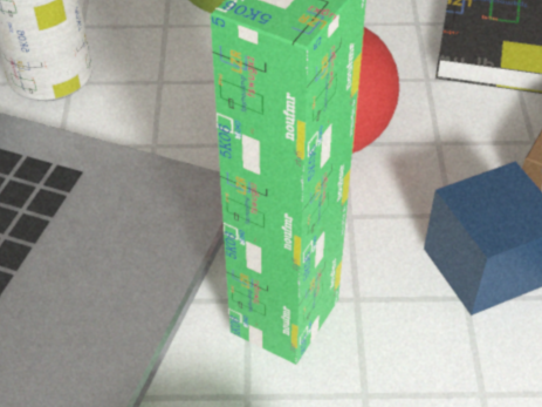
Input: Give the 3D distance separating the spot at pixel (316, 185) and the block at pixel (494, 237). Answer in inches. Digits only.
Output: 4.6
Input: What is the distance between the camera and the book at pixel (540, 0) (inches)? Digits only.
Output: 24.3
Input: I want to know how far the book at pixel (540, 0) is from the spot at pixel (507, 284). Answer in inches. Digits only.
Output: 9.3
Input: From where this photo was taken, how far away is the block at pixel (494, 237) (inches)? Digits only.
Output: 17.5
